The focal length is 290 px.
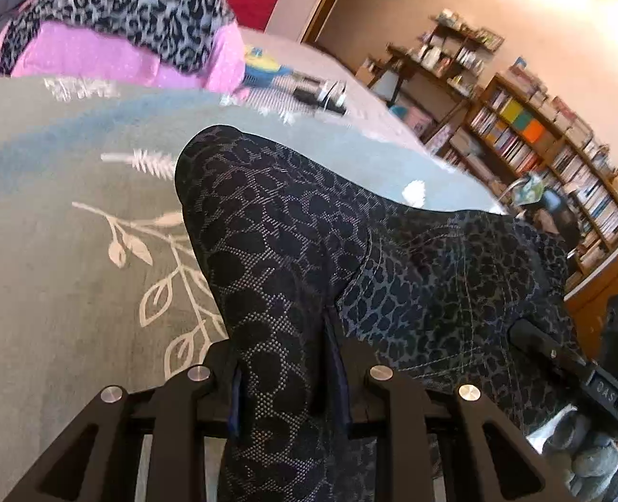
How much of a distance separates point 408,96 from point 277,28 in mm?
1687

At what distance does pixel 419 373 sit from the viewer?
0.509 feet

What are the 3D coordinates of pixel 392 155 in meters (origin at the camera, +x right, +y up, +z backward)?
(0.155, 0.175, -0.510)

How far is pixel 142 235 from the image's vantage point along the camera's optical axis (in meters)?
0.23

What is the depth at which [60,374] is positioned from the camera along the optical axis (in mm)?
130

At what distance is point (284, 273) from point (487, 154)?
100.99 inches

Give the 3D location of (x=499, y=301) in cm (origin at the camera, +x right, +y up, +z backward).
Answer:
(14.3, -3.8, -18.4)

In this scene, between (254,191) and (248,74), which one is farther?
(248,74)

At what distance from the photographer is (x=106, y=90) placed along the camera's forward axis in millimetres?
276

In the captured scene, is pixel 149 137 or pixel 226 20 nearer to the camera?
pixel 149 137

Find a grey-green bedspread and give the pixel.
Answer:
(31,261)

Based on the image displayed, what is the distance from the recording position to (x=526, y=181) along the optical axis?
1.36m

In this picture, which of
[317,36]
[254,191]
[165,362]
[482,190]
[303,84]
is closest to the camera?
[254,191]

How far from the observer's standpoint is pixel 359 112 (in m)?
1.31

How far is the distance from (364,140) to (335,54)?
4701 mm

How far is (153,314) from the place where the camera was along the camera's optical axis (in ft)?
0.64

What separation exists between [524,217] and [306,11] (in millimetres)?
3179

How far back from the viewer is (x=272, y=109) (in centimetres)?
41.7
